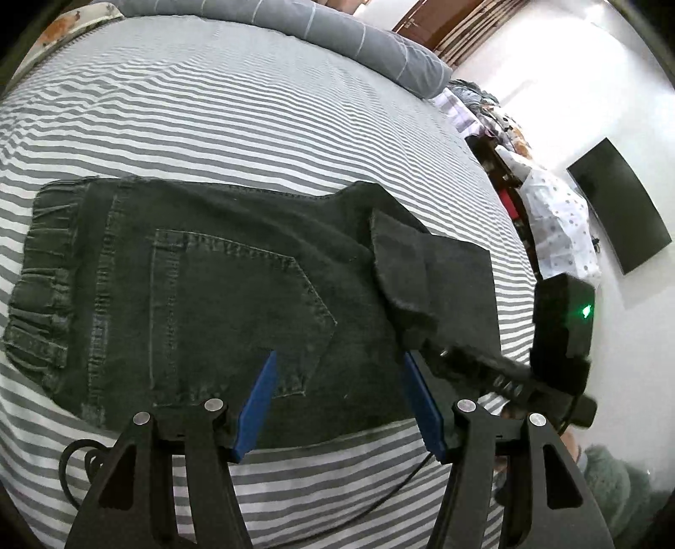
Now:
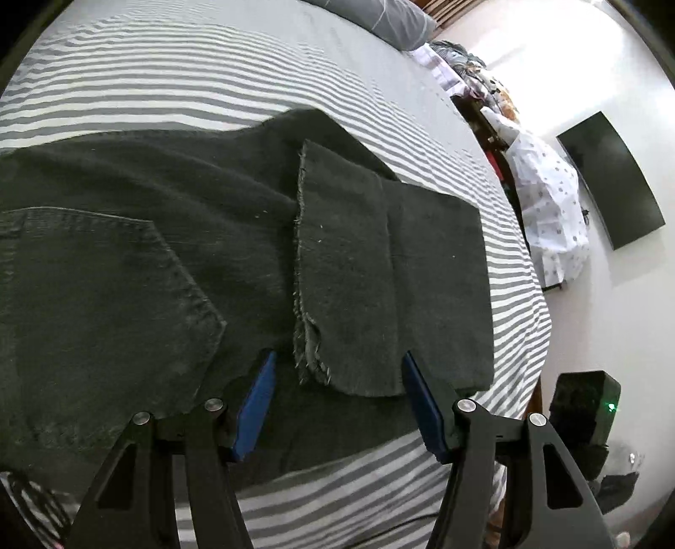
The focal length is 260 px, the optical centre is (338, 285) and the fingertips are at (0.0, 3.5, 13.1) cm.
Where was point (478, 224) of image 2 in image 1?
[488, 263]
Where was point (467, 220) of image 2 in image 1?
[480, 260]
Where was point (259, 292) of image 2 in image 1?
[354, 306]
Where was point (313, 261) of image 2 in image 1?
[383, 290]
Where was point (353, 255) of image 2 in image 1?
[404, 287]
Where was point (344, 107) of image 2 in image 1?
[387, 173]
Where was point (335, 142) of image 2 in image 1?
[390, 208]
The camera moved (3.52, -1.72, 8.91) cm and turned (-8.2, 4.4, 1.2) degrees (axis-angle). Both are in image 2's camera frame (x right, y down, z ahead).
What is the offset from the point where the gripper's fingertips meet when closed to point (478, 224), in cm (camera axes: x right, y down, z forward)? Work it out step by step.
Match in image 1: (488, 263)
Lens distortion: too large to triangulate
Depth by eye ≈ 28.3 cm
Right of the camera ≈ 17.4 cm
Down from the camera ≈ -7.6 cm
Offset = (right, down, depth) − fingertips = (17.4, -7.6, 28.3) − (0.0, 3.5, 13.1) = (17.4, -11.1, 15.2) cm
Between the fingers? no
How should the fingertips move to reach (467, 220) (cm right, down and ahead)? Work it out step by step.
Match in image 1: (480, 260)
Lens distortion: too large to triangulate
Depth by eye ≈ 27.0 cm
Right of the camera ≈ 15.1 cm
Down from the camera ≈ -7.6 cm
Offset = (right, down, depth) − fingertips = (15.1, -7.6, 27.0) − (0.0, 3.5, 13.1) = (15.1, -11.1, 13.9) cm
Between the fingers? no
